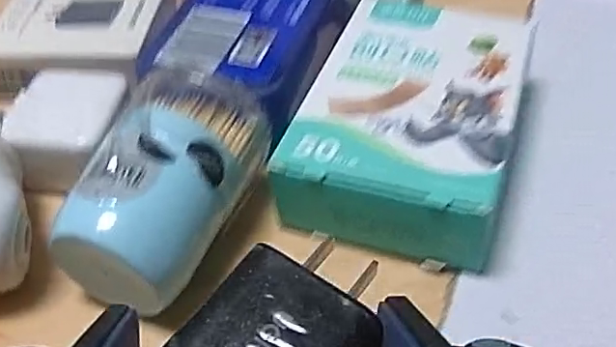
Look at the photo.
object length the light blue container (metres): 0.078
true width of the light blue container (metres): 0.043
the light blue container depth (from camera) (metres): 0.201
